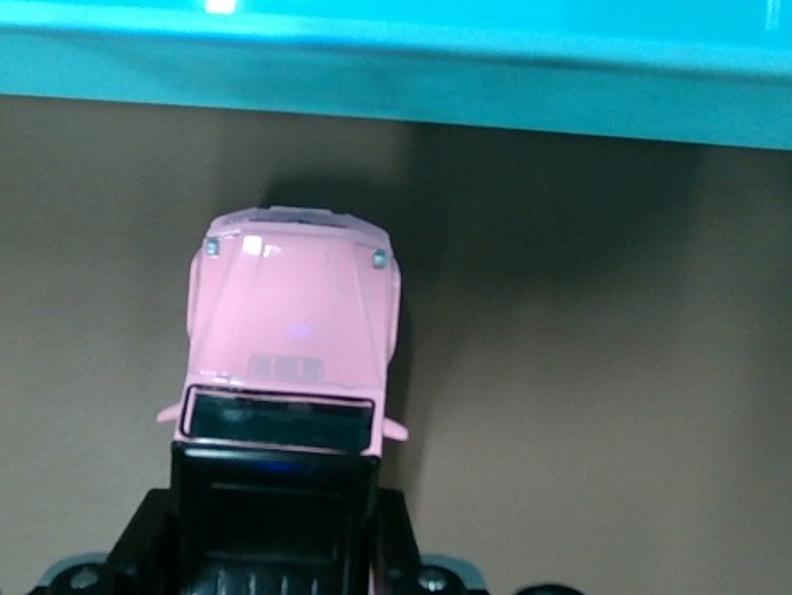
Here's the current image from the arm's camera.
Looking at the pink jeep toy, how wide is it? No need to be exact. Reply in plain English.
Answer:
I'd estimate 5 centimetres.
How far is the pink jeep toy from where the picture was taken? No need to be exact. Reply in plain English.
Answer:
Depth: 15 centimetres.
